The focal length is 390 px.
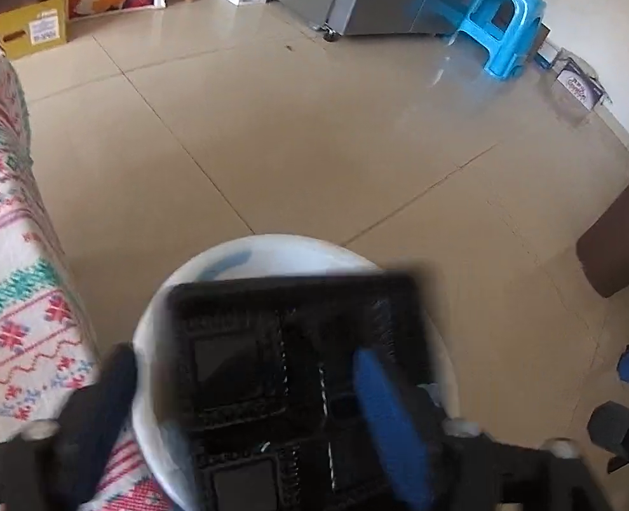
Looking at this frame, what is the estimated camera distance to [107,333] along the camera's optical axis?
0.447 m

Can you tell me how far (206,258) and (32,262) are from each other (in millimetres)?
96

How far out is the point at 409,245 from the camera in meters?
0.715

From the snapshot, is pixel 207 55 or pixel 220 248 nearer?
pixel 220 248

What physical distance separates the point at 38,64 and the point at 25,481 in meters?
0.966

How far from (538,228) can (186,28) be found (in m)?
1.091

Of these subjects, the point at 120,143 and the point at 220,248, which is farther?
the point at 120,143

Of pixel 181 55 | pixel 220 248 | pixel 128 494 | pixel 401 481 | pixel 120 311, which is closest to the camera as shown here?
pixel 401 481

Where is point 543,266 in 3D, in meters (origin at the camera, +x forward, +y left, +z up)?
(0.860, -0.580, -0.028)

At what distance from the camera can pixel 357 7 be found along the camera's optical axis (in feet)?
3.194

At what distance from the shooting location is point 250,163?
68.6 cm

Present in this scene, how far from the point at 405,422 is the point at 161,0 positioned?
1226 millimetres

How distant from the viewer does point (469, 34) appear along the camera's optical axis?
4.858 ft

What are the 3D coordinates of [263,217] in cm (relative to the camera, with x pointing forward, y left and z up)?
(63.2, 8.2, 6.2)

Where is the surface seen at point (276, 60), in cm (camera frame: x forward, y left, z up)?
(92.0, 8.4, 50.5)

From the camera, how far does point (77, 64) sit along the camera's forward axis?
2.267 ft

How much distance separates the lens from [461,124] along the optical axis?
1076 mm

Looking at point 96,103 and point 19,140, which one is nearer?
point 19,140

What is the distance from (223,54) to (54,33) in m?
0.437

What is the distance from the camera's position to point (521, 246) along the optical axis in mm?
861

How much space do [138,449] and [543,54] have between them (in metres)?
3.018

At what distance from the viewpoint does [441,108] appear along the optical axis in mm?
1085

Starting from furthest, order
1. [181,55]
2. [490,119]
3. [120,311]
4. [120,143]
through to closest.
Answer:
1. [490,119]
2. [181,55]
3. [120,143]
4. [120,311]
